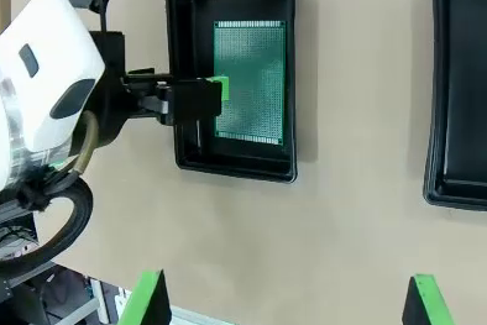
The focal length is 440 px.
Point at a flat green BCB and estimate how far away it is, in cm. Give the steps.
Pixel: (252, 79)
Edge pixels: (247, 140), (249, 21)
Size in pixels = √((249 − 247)² + (140 − 21)²) = 119 px
Actual size ≈ 12.0 cm
Distance from the camera = focal length × actual size ÷ size in pixels = 440 × 12.0 ÷ 119 = 44.4 cm
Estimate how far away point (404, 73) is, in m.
0.366
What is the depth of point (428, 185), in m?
0.351
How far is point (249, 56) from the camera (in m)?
0.424
